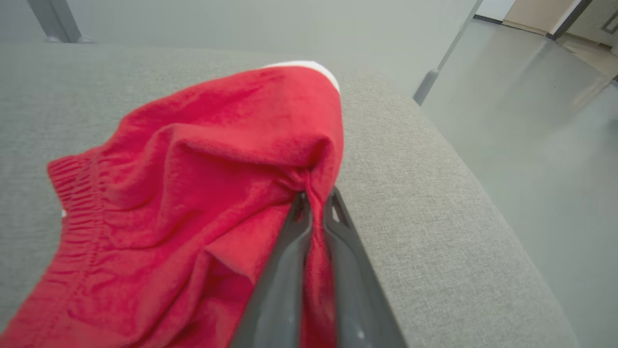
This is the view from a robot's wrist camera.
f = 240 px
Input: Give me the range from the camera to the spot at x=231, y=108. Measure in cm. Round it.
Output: around 13 cm
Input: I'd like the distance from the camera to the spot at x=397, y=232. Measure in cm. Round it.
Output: around 19 cm
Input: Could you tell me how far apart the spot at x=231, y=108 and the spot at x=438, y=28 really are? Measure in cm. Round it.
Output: around 74 cm
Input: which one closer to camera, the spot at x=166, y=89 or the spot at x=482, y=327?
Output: the spot at x=482, y=327
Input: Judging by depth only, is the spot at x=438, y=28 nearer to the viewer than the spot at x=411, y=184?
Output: nope
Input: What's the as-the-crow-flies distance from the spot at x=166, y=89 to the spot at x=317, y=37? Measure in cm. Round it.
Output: around 51 cm
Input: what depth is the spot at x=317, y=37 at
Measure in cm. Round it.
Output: around 62 cm
